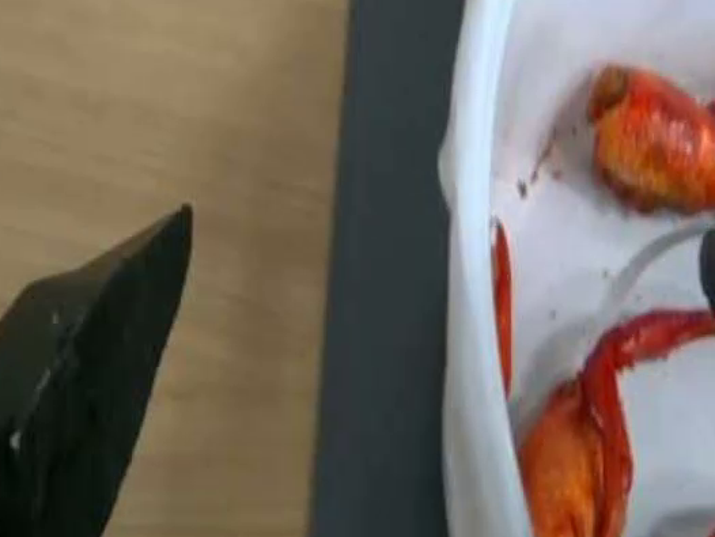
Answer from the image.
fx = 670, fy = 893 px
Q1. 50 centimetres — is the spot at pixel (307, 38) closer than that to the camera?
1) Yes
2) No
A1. 1)

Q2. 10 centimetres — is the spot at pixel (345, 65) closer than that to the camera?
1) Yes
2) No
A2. 2)

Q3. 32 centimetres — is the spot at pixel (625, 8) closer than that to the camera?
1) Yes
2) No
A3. 1)

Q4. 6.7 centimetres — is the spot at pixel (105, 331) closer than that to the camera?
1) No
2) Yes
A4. 1)

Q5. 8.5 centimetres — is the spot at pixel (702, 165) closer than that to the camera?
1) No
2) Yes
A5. 1)

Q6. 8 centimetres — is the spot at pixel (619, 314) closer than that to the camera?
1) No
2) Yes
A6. 1)

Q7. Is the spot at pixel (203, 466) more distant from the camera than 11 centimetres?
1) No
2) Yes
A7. 2)

